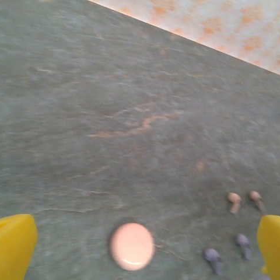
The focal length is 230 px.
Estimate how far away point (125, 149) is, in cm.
33.1
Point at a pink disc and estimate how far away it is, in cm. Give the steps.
Location: (132, 247)
Endpoints: (116, 229), (148, 262)
Size in pixels = sqrt((148 - 116)^2 + (262 - 229)^2) = 46 px
Real size: about 5.1 cm
Depth = focal length * real size / size in pixels = 230 * 5.1 / 46 = 25.5 cm
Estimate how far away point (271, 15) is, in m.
0.561
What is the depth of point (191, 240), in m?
0.308
